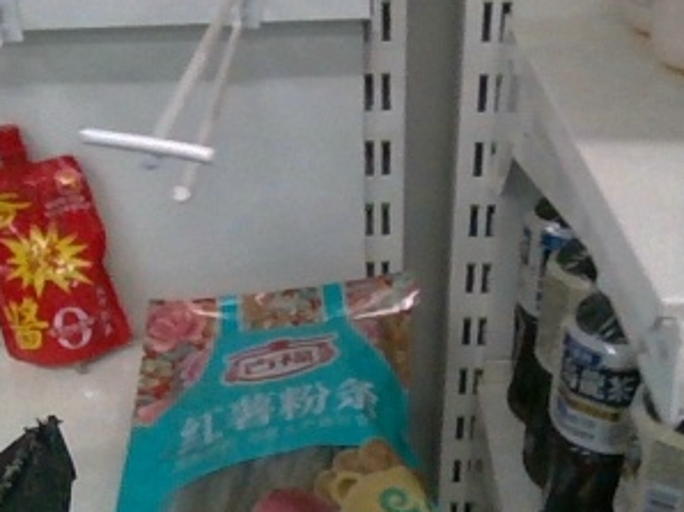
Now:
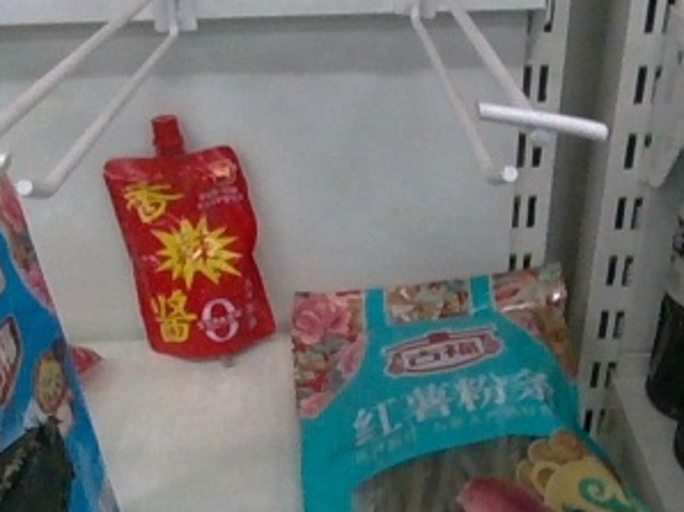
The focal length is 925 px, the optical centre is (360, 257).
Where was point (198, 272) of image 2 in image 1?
[48, 280]
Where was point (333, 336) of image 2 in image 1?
[184, 343]
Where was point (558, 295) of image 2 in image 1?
[411, 302]
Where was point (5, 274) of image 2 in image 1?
out of view
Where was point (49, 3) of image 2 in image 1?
out of view
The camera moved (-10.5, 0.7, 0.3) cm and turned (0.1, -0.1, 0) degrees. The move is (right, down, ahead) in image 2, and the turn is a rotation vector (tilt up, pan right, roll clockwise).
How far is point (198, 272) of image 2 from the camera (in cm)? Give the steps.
Match in image 1: (48, 280)
Lens distortion: small
Corrected for the turn = (48, 280) rotated by (-0.1, 0.1, 0) degrees = (50, 282)
Disparity in x = 50 - 198 = -148 px
Pixels from centre = 50 - 360 = -310 px
Depth = (focal length * move right - pixels from centre * move ahead) / disparity = (925 * (-10.5) - (-310) * 0.3) / (-148) = (-9712.5 - (-93)) / (-148) = -9619.5 / (-148) = 65.0 cm
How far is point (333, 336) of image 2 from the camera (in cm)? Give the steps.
Match in image 1: (184, 343)
Lens distortion: small
Corrected for the turn = (184, 343) rotated by (-0.1, 0.1, 0) degrees = (186, 345)
Disparity in x = 186 - 333 = -147 px
Pixels from centre = 186 - 360 = -174 px
Depth = (focal length * move right - pixels from centre * move ahead) / disparity = (925 * (-10.5) - (-174) * 0.3) / (-147) = (-9712.5 - (-52.2)) / (-147) = -9660.3 / (-147) = 65.7 cm
